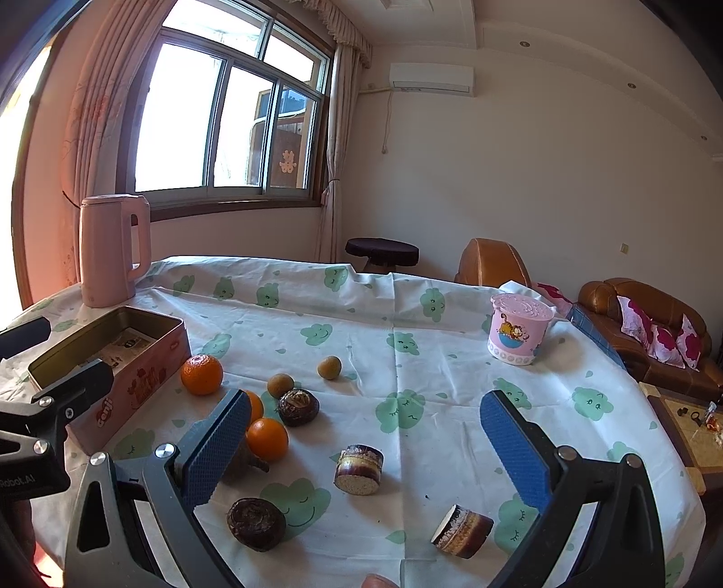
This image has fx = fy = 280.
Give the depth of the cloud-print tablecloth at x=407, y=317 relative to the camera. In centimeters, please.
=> 45.4 centimeters from the camera.
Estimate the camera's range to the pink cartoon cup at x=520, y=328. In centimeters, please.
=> Depth: 34.5 centimeters.
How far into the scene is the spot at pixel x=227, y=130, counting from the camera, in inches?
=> Estimated at 51.1 inches.
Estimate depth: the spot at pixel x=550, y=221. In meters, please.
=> Estimated at 1.977 meters.
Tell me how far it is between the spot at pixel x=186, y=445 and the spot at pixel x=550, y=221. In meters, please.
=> Somewhere around 2.702 meters.
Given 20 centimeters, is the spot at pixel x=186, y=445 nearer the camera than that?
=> yes
